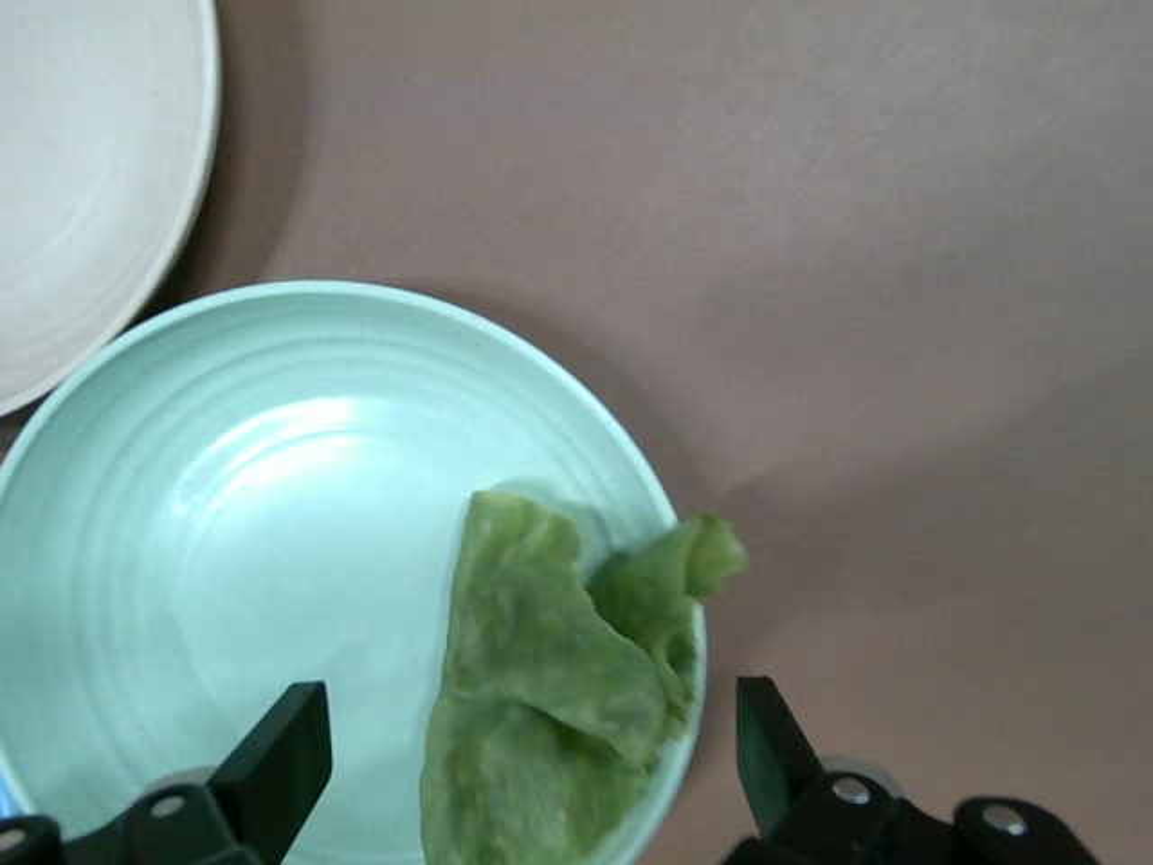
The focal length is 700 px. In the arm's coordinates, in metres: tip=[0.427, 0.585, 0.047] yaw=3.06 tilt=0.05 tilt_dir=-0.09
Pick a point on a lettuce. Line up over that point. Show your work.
Lettuce: pixel (561, 694)
Spot straight below the gripper: (537, 677)
Error right in the picture: about 0.006 m
Error up in the picture: about -0.003 m
Picture right, in the arm's axes = (cos(yaw), sin(yaw)) = (cos(3.06), sin(3.06)) = (-0.997, 0.082)
Picture up, in the arm's axes = (-sin(yaw), cos(yaw)) = (-0.082, -0.997)
Move = error right * picture right + error up * picture up = 0.006 * (-0.997, 0.082) + (-0.003) * (-0.082, -0.997) = (-0.006, 0.003) m
Goal = tip + move = (0.427, 0.585) + (-0.006, 0.003) = (0.421, 0.588) m
Distance to move = sqrt((-0.006)^2 + 0.003^2) = 0.007 m
Already lined up (within 0.02 m)? 0.007 < 0.02, so yes
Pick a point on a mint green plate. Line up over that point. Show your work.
Mint green plate: pixel (236, 543)
Spot straight below the gripper: (537, 677)
Error right in the picture: about -0.092 m
Error up in the picture: about 0.024 m
Picture right, in the arm's axes = (cos(yaw), sin(yaw)) = (cos(3.06), sin(3.06)) = (-0.997, 0.082)
Picture up, in the arm's axes = (-sin(yaw), cos(yaw)) = (-0.082, -0.997)
Move = error right * picture right + error up * picture up = -0.092 * (-0.997, 0.082) + 0.024 * (-0.082, -0.997) = (0.090, -0.031) m
Goal = tip + move = (0.427, 0.585) + (0.090, -0.031) = (0.517, 0.554) m
Distance to move = sqrt(0.090^2 + (-0.031)^2) = 0.095 m
Already lined up (within 0.02 m)? 0.095 >= 0.02, so no
